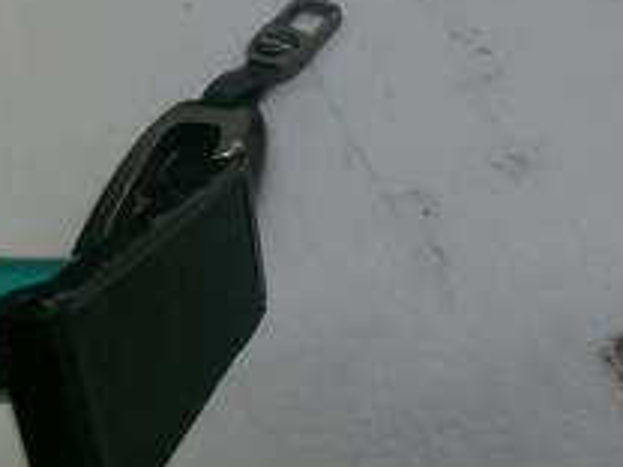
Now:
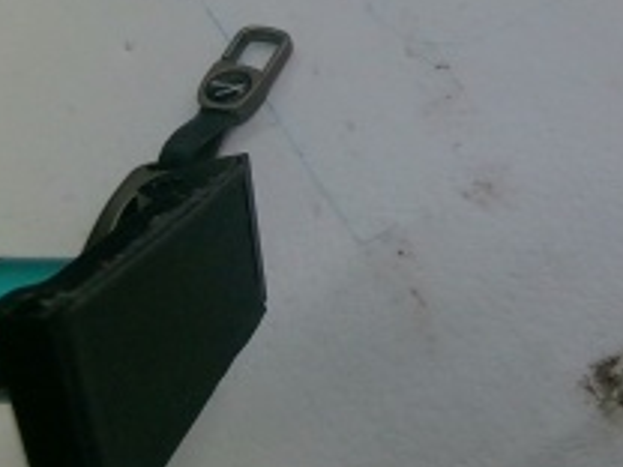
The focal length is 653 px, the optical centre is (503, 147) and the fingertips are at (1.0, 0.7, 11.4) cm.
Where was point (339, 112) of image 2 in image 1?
[380, 80]
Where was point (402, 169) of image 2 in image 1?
[437, 136]
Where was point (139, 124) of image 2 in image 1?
[186, 70]
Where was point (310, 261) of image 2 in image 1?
[335, 210]
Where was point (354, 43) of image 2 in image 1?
[402, 22]
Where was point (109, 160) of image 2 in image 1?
[152, 99]
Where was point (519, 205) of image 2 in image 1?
[550, 180]
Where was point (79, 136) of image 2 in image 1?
[127, 76]
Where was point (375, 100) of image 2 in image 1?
[417, 73]
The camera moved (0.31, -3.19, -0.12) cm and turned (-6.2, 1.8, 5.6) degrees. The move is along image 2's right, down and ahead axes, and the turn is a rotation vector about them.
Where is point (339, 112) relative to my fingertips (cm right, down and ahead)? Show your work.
In image 1: (380, 80)
Lens distortion: small
Corrected for the turn = (380, 80) rotated by (6.2, -1.8, -5.6) degrees = (347, 21)
Disparity in y = 21 - 112 = -91 px
Pixels from centre = 21 - 147 = -126 px
Depth = (focal length * move down - pixels from centre * move ahead) / disparity = (653 * (-3.19) - (-126) * (-0.12)) / (-91) = (-2083.07 - 15.12) / (-91) = -2098.19 / (-91) = 23.1 cm
Right of the camera = (x - centre x) * depth / focal length = (339 - 503) * 23.1 / 653 = -5.8 cm
Down from the camera = (y - centre y) * depth / focal length = (112 - 147) * 23.1 / 653 = -1.2 cm
Offset = (right, down, depth) - fingertips = (-5.8, -1.2, 23.1) - (1.0, 0.7, 11.4) = (-6.8, -1.9, 11.7) cm
Would the fingertips close on that exact spot? no
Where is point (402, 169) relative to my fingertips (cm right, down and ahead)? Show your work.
In image 1: (437, 136)
Lens distortion: small
Corrected for the turn = (437, 136) rotated by (6.2, -1.8, -5.6) degrees = (411, 72)
Disparity in y = 72 - 169 = -97 px
Pixels from centre = 72 - 147 = -75 px
Depth = (focal length * move down - pixels from centre * move ahead) / disparity = (653 * (-3.19) - (-75) * (-0.12)) / (-97) = (-2083.07 - 9) / (-97) = -2092.07 / (-97) = 21.6 cm
Right of the camera = (x - centre x) * depth / focal length = (402 - 503) * 21.6 / 653 = -3.3 cm
Down from the camera = (y - centre y) * depth / focal length = (169 - 147) * 21.6 / 653 = 0.7 cm
Offset = (right, down, depth) - fingertips = (-3.3, 0.7, 21.6) - (1.0, 0.7, 11.4) = (-4.3, 0.0, 10.2) cm
Would the fingertips close on that exact spot? no
